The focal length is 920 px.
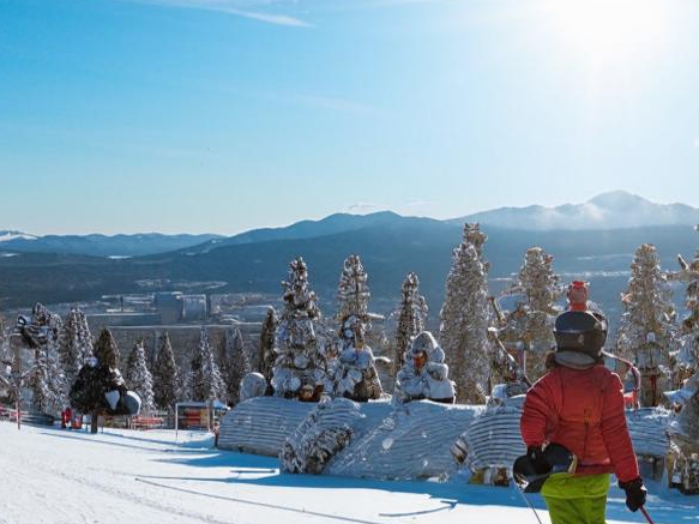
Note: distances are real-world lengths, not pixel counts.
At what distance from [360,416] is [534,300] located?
648 inches

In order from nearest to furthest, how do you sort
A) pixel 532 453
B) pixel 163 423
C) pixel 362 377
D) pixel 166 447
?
pixel 532 453 < pixel 362 377 < pixel 166 447 < pixel 163 423

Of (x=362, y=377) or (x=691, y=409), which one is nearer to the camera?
(x=691, y=409)

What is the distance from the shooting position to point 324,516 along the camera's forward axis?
10917mm

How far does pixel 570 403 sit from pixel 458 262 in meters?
39.1

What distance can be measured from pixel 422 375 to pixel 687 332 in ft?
30.7

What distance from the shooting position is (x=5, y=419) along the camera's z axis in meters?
46.9

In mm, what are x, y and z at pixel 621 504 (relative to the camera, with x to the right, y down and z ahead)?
(3923, 3499, 12832)

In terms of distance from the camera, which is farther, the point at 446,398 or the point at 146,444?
the point at 146,444

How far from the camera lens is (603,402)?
5.27m

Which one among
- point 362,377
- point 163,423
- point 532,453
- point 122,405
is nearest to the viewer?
point 532,453

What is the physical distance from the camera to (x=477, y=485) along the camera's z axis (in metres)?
15.7

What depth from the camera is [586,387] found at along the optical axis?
530 centimetres

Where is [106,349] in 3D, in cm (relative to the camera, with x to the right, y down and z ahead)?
(-1541, 567, 6164)

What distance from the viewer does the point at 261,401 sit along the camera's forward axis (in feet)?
102

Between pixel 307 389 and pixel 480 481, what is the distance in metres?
14.2

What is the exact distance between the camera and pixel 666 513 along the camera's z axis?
37.8ft

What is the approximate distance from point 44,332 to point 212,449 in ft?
104

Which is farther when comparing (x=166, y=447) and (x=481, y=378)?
(x=481, y=378)

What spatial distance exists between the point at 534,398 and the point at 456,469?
42.7 ft

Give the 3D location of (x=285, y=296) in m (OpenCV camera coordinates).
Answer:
(-2.26, 1.30, 34.58)

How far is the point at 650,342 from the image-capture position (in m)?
32.9

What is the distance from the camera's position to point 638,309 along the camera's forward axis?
35.0 meters
